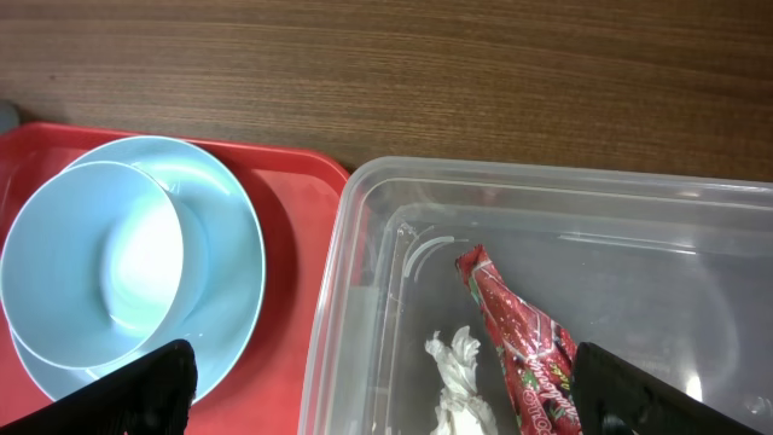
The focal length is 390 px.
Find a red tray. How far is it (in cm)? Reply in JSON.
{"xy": [294, 180], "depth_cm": 26.6}
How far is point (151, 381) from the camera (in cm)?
7.7
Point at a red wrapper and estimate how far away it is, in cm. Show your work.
Pixel: (535, 344)
Opposite edges: (498, 352), (562, 327)
Apparent size = sqrt((562 - 498)^2 + (352 - 327)^2) = 69 px
Real size ≈ 3.8 cm
Depth = focal length * real size / apparent size = 390 * 3.8 / 69 = 21.5 cm
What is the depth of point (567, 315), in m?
0.229
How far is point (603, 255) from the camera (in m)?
0.231
